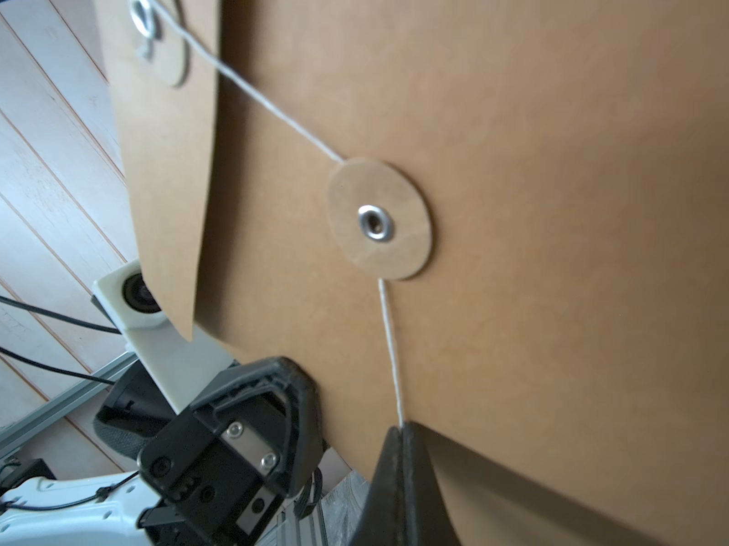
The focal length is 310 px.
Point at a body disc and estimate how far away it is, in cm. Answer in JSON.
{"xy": [380, 219], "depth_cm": 6.2}
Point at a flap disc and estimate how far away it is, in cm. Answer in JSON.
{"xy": [168, 56], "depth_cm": 6.6}
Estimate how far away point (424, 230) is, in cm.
5.7
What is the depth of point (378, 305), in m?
0.079
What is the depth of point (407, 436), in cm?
8.5
